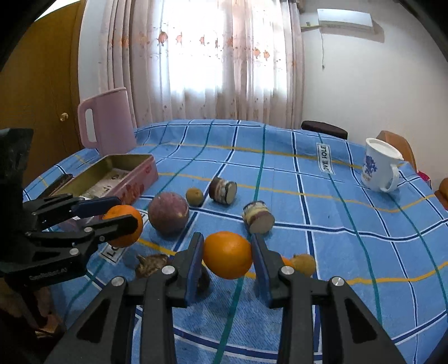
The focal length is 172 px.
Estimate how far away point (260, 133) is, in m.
0.418
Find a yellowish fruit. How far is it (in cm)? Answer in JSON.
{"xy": [304, 263], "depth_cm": 13.7}
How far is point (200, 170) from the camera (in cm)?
33.5
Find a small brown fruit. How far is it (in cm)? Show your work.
Position in the image: (195, 196)
Endpoints: (192, 187), (197, 207)
Span in pixels = sqrt((197 - 192)^2 + (207 - 187)^2) = 21 px
Real span: about 2.9 cm
Distance = focal length * real span / span in pixels = 172 * 2.9 / 21 = 23.8 cm
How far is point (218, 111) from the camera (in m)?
1.394
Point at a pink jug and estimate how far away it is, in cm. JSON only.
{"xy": [108, 120], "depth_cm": 39.4}
